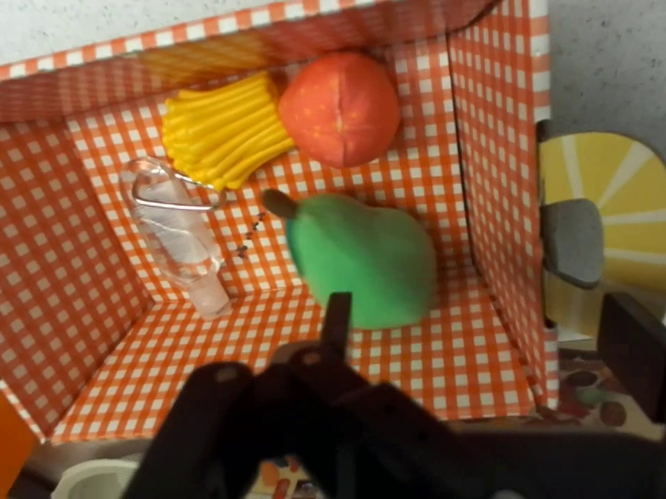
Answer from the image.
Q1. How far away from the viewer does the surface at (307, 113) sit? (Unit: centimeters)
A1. 21.7 centimeters

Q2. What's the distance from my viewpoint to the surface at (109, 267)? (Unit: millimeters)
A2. 319 millimeters

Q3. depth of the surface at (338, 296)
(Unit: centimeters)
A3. 15.1 centimeters

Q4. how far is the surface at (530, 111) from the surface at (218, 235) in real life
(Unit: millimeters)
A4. 200 millimeters

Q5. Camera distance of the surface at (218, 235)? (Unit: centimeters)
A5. 30.6 centimeters

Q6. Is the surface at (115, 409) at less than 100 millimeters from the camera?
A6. no

